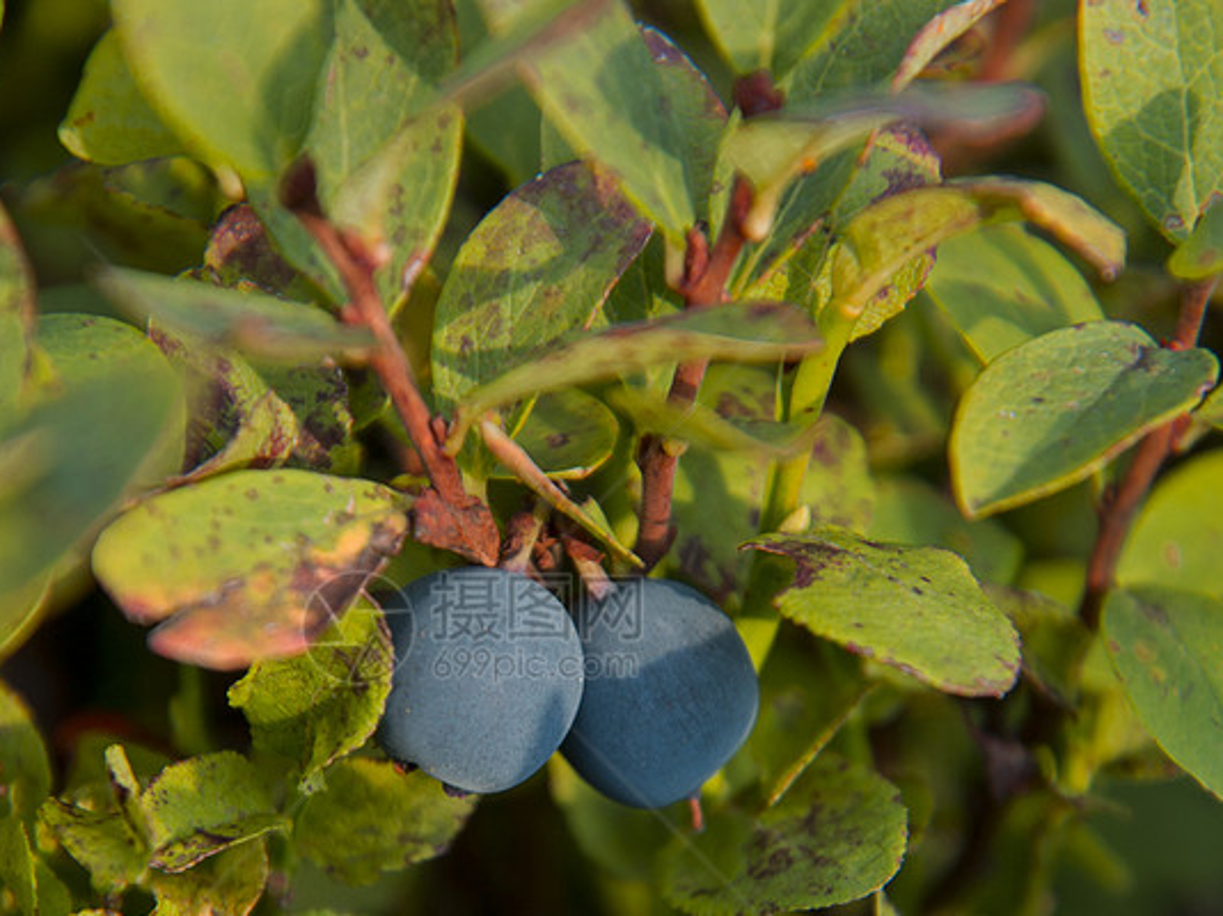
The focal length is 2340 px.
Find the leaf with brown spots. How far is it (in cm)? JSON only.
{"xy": [248, 562], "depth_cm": 9.6}
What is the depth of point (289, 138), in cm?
9.9
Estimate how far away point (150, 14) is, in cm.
9.5
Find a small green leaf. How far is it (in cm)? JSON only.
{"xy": [658, 349], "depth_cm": 9.1}
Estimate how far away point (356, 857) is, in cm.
12.1
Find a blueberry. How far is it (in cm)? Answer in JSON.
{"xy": [658, 692], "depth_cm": 11.0}
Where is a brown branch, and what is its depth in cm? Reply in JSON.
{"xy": [399, 388], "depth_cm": 9.9}
